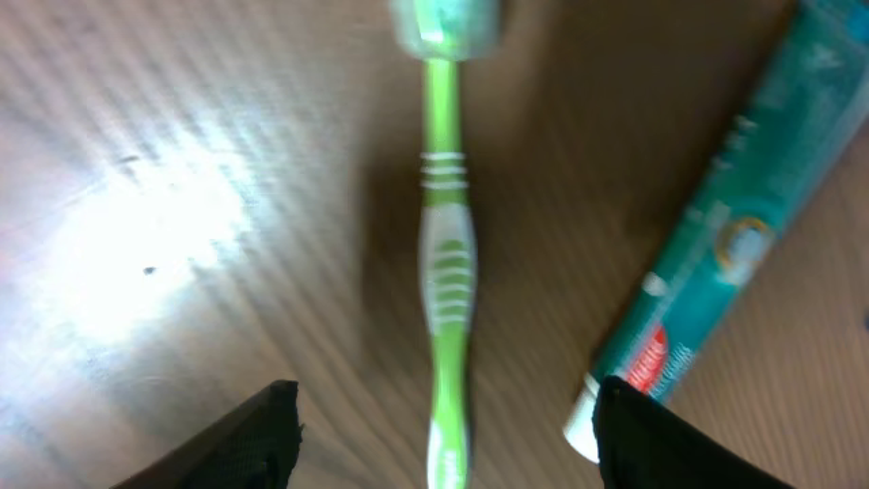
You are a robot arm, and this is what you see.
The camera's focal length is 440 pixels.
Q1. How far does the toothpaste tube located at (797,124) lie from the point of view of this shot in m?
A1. 0.111m

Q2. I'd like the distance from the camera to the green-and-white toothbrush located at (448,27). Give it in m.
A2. 0.102m

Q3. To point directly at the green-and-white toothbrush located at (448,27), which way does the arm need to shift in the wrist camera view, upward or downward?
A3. Up

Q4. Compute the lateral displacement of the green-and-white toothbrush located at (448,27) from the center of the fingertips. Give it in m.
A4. Right by 0.004m

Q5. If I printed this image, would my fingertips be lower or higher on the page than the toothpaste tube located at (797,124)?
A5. Lower

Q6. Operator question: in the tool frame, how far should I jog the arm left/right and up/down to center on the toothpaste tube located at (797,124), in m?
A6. Right by 0.093m, up by 0.051m

